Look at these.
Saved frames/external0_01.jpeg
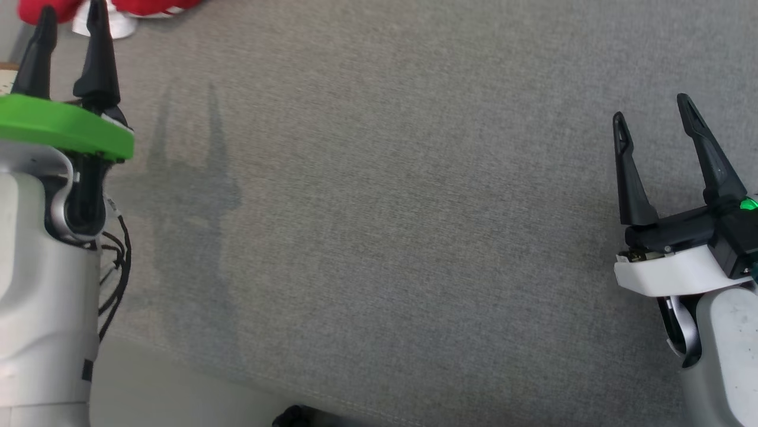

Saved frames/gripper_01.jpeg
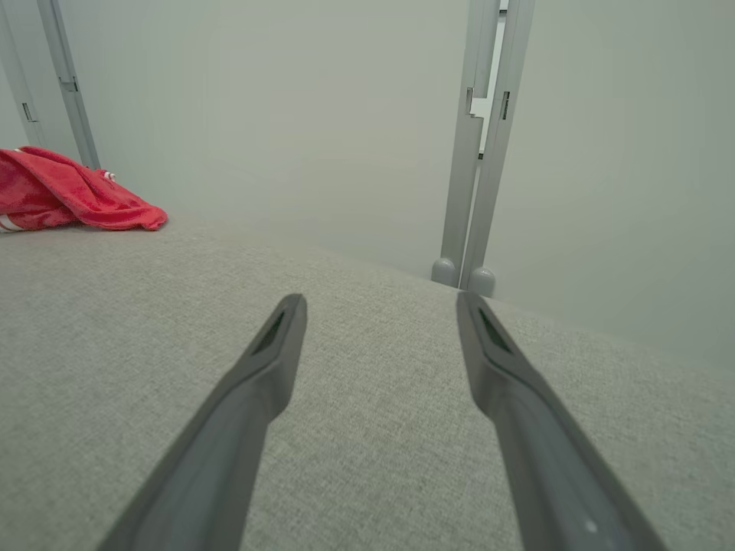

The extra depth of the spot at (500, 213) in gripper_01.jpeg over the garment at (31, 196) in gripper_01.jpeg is 20.7 centimeters.
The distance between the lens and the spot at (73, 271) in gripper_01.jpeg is 29.3 centimeters.
